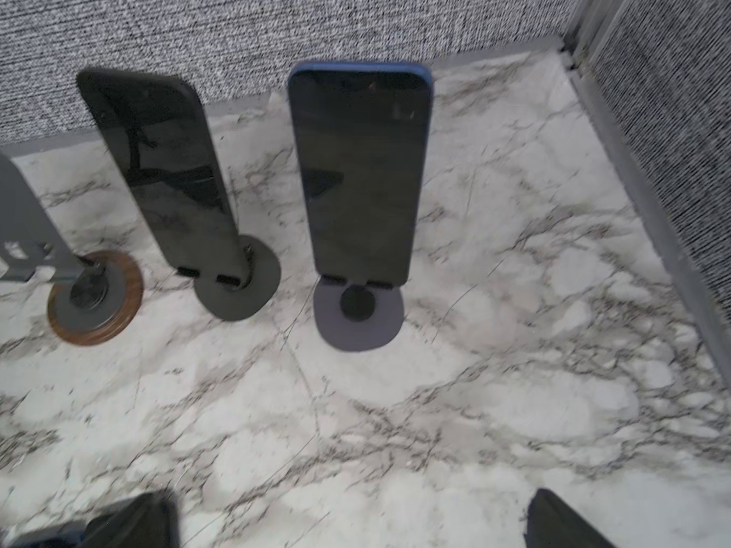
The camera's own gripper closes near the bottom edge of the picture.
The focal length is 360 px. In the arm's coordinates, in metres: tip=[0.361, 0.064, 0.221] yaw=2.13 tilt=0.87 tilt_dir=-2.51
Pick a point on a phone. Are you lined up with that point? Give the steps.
Phone: pixel (361, 107)
Spot straight below the gripper: (357, 487)
Error right in the picture: about 0.013 m
Error up in the picture: about 0.163 m
Picture right, in the arm's axes = (cos(yaw), sin(yaw)) = (cos(2.13), sin(2.13)) = (-0.531, 0.848)
Picture up, in the arm's axes = (-sin(yaw), cos(yaw)) = (-0.848, -0.531)
Move = error right * picture right + error up * picture up = 0.013 * (-0.531, 0.848) + 0.163 * (-0.848, -0.531) = (-0.145, -0.076) m
New position = tip + move = (0.361, 0.064) + (-0.145, -0.076) = (0.216, -0.012) m
Length of the move = sqrt((-0.145)^2 + (-0.076)^2) = 0.164 m
Lined up (within 0.02 m)? 0.164 >= 0.02, so no
